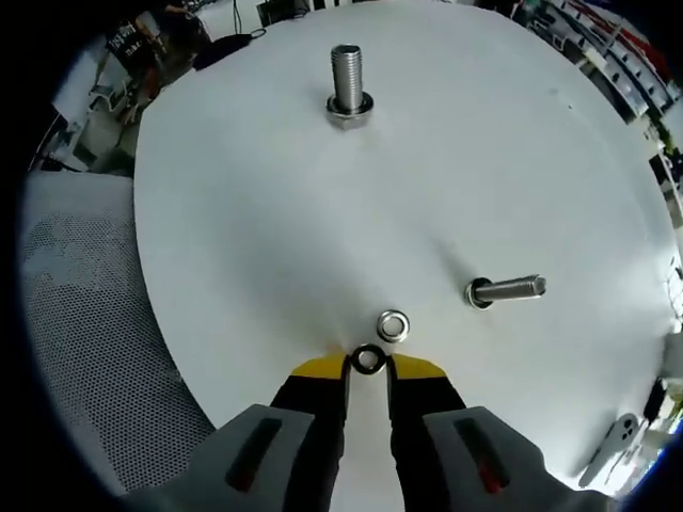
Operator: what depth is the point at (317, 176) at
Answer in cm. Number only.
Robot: 14.3
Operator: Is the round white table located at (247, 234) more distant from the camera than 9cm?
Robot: yes
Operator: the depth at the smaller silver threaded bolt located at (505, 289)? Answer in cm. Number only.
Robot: 8.9
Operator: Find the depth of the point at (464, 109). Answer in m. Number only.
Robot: 0.157
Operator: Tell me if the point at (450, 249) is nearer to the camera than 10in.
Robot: yes
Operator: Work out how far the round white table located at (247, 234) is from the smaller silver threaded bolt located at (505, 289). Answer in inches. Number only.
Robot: 6.0
